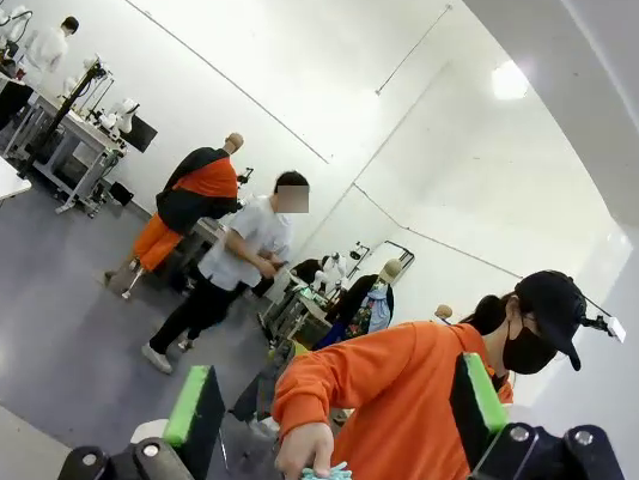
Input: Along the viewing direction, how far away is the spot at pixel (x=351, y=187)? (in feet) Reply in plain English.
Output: Seen from the camera, the spot at pixel (x=351, y=187) lies at a depth of 22.8 ft.
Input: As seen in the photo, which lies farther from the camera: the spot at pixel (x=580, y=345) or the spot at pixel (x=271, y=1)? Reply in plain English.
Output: Between the spot at pixel (x=580, y=345) and the spot at pixel (x=271, y=1), the greater distance from the camera belongs to the spot at pixel (x=271, y=1).
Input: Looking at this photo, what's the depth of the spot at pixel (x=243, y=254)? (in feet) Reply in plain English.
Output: The spot at pixel (x=243, y=254) appears at a camera distance of 10.8 ft.
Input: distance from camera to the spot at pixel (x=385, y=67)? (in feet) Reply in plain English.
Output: The distance between the camera and the spot at pixel (x=385, y=67) comes out to 21.4 ft.
